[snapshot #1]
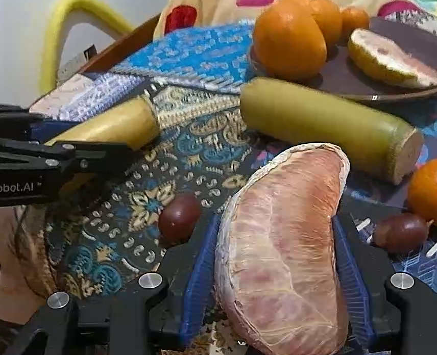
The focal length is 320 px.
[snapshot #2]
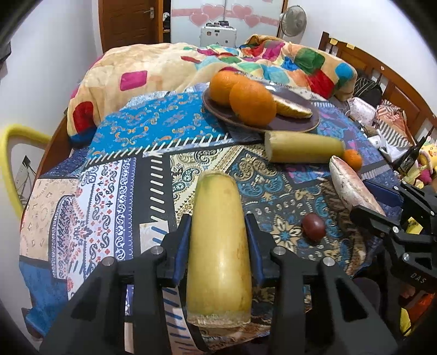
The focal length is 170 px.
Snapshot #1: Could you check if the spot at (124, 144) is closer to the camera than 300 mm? yes
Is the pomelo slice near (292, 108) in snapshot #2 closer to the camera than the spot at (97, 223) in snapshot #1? no
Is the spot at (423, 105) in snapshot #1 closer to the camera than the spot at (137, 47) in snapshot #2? yes
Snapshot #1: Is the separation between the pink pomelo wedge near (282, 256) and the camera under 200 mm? yes
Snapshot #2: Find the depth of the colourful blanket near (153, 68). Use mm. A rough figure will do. 435 mm
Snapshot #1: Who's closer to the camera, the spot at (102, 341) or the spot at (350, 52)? the spot at (102, 341)
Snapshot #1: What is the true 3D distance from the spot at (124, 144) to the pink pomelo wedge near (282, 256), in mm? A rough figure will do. 129 mm
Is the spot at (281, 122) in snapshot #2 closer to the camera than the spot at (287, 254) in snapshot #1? no
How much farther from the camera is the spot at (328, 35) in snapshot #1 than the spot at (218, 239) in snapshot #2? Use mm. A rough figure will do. 156 mm
